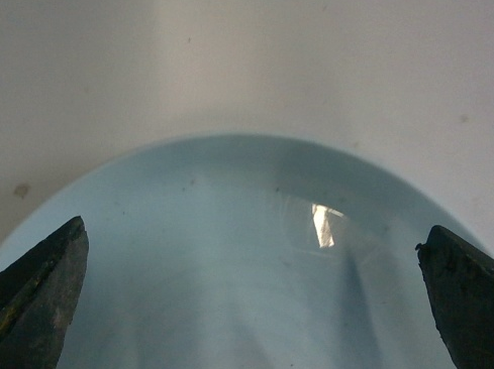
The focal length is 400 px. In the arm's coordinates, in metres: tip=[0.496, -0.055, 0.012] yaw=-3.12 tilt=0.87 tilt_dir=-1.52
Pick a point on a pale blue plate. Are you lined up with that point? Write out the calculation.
Pale blue plate: at (219, 242)
Going straight down, the gripper lands at: (246, 244)
Gap right in the image ~ -0.009 m
Gap up in the image ~ 0.000 m
Image right, in the arm's axes = (cos(yaw), sin(yaw)) = (cos(-3.12), sin(-3.12)) = (-1.000, -0.022)
Image up, in the arm's axes = (-sin(yaw), cos(yaw)) = (0.022, -1.000)
Move = gap right * image right + gap up * image up = -0.009 * (-1.000, -0.022) + 0.000 * (0.022, -1.000) = (0.009, 0.000) m
Goal = tip + move = (0.496, -0.055) + (0.009, 0.000) = (0.505, -0.055) m
Length of the move = sqrt(0.009**2 + 0.000**2) = 0.009 m
Lined up (within 0.02 m)? 0.009 < 0.02, so yes
